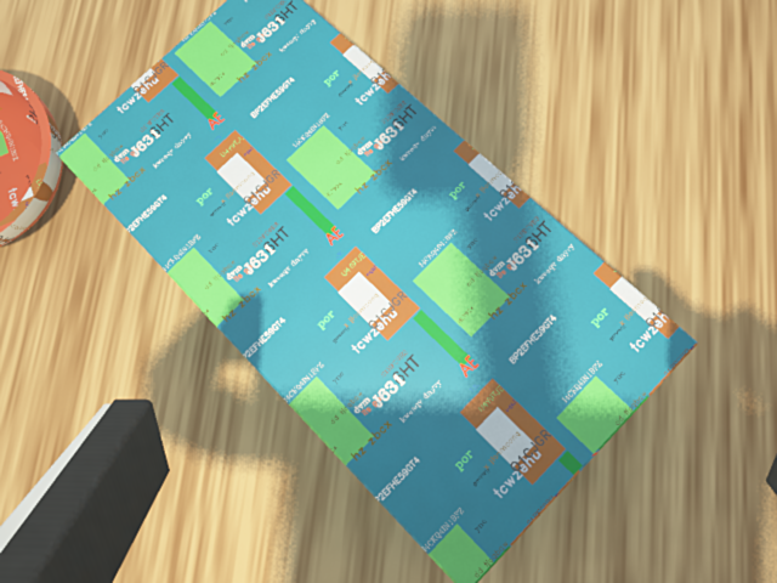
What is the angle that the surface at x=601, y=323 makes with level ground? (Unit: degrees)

0

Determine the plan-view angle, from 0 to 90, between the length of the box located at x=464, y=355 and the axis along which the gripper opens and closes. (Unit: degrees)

44

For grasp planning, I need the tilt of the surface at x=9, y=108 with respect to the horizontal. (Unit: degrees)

49

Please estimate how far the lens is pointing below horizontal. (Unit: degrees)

78

